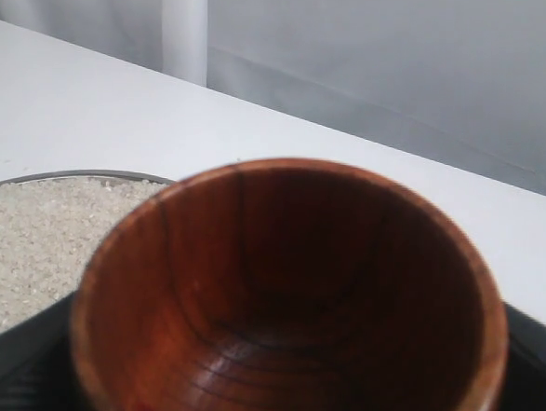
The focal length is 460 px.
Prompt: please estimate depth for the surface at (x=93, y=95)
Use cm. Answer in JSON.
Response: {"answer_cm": 51.6}

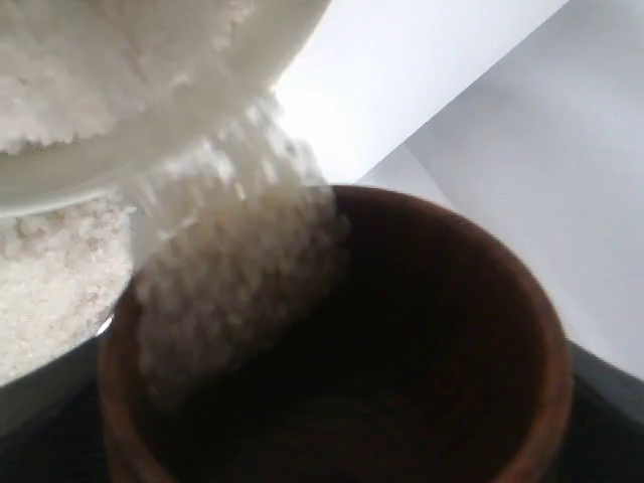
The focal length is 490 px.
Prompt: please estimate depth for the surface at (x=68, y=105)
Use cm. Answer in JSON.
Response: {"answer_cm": 12.6}

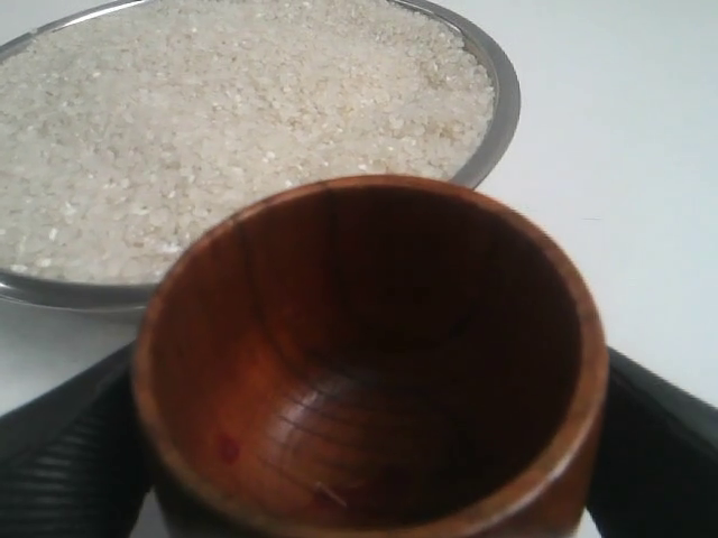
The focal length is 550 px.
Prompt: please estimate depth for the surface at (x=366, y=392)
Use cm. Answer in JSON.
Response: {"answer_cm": 12.3}

